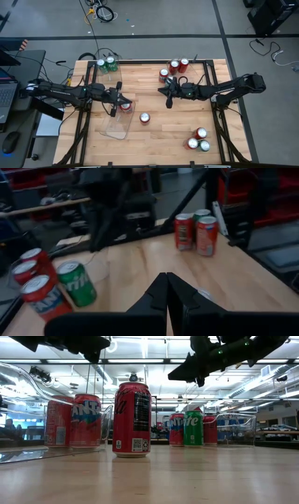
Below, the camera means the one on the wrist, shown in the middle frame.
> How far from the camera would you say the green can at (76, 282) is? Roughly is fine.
The camera's distance to the green can at (76, 282) comes out to 362 millimetres.
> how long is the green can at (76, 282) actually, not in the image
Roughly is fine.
Measured along its longest side, the green can at (76, 282) is about 127 millimetres.
